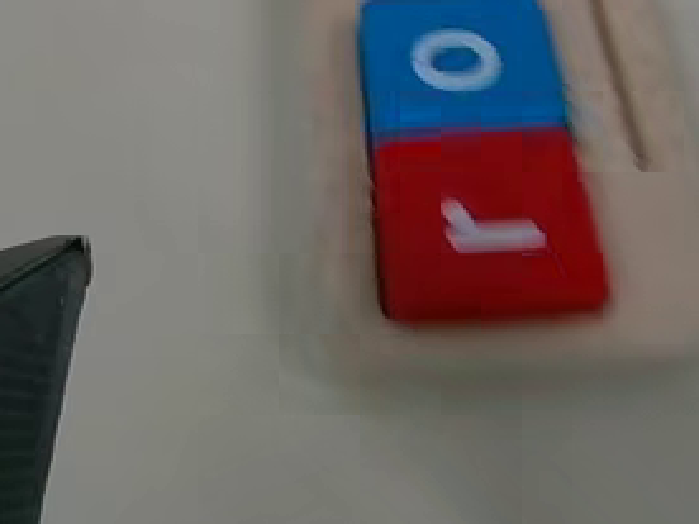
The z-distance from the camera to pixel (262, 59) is 18 cm.
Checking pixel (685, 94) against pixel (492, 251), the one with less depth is pixel (492, 251).
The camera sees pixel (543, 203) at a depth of 14 cm.
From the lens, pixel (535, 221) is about 14 cm away.
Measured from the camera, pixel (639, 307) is 15 cm away.
